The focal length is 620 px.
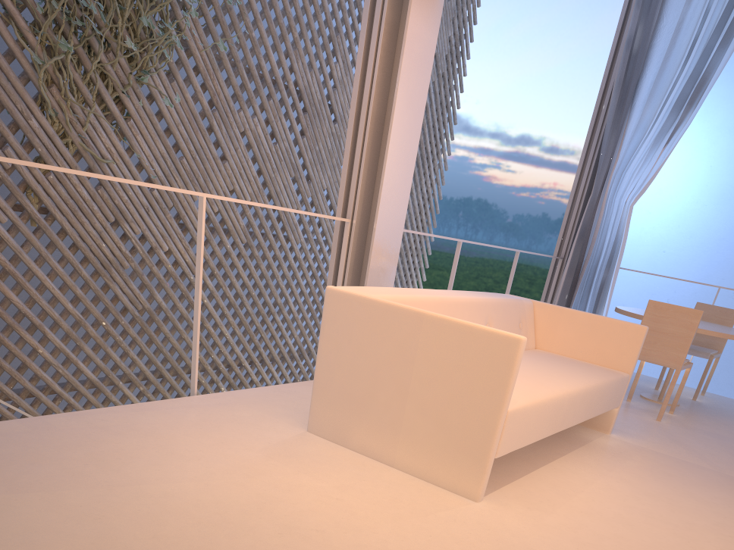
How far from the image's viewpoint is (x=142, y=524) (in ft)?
3.07

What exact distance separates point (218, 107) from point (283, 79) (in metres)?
0.62

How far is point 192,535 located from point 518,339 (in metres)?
0.71

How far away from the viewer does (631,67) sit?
3369 millimetres

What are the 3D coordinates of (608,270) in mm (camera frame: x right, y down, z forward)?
(1241, -14, 3478)

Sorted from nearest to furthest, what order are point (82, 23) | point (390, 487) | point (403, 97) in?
point (390, 487) → point (403, 97) → point (82, 23)

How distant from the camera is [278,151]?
163 inches

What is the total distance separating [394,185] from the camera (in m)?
2.11

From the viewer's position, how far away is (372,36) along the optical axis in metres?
2.10

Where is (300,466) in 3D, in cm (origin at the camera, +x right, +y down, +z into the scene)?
(-14, 39, 130)

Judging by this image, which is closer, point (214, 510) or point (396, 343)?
point (214, 510)

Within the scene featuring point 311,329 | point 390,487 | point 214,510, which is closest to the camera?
point 214,510

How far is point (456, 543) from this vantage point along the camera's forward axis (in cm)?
105

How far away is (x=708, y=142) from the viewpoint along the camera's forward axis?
907 centimetres

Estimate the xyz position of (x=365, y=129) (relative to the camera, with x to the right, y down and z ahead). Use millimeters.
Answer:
(-5, -385, 2111)

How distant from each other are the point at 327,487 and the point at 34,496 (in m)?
0.53

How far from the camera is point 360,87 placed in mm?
2130

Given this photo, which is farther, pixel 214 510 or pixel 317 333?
pixel 317 333

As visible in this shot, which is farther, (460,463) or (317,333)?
(317,333)

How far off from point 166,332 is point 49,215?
0.79 m

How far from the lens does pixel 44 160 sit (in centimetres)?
289

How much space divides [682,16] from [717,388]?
663 cm

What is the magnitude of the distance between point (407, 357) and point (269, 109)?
2.89 metres
